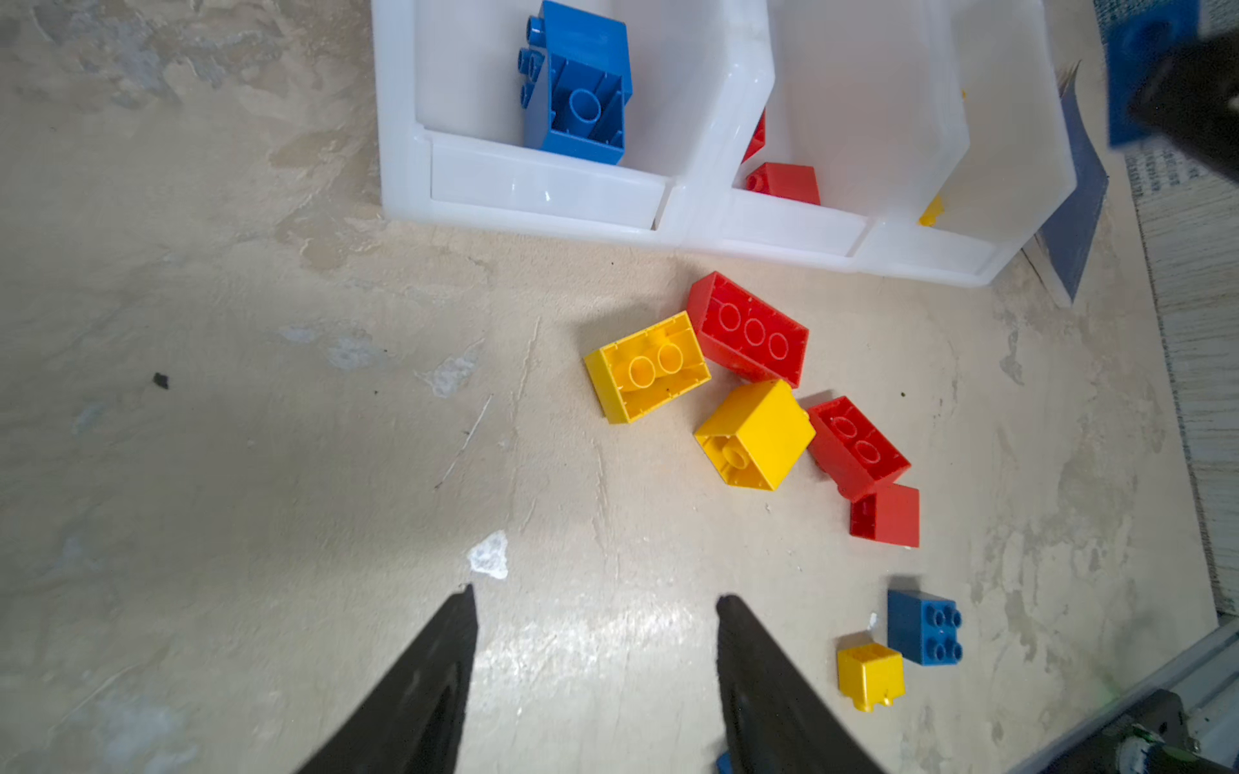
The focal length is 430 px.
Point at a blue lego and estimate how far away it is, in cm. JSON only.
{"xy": [923, 616], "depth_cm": 24.0}
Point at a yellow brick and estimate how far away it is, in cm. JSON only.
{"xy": [755, 436], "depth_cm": 19.4}
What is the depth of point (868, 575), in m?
0.253
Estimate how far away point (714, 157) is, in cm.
16.8
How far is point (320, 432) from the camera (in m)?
0.157
